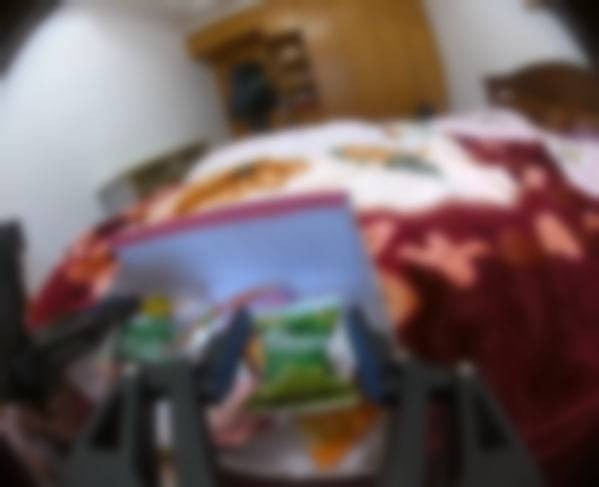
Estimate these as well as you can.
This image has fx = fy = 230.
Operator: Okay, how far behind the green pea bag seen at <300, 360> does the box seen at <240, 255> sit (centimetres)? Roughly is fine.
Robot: 10 centimeters
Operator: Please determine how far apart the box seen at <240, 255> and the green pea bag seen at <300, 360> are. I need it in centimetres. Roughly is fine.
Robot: 12 centimeters
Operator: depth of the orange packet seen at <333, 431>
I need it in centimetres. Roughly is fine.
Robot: 10 centimeters
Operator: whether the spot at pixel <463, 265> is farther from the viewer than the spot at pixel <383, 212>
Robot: No
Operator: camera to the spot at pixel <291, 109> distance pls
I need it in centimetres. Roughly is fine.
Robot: 273 centimeters
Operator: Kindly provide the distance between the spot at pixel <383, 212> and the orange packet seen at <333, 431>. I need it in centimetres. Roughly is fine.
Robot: 27 centimeters
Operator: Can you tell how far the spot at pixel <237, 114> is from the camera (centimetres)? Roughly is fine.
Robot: 277 centimeters
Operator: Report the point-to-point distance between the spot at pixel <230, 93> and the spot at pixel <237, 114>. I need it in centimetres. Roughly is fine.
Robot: 35 centimeters
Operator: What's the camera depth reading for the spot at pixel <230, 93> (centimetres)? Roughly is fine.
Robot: 262 centimeters
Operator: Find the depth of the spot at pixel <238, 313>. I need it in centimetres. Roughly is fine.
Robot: 10 centimeters
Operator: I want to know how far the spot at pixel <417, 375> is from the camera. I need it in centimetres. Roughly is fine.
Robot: 6 centimeters
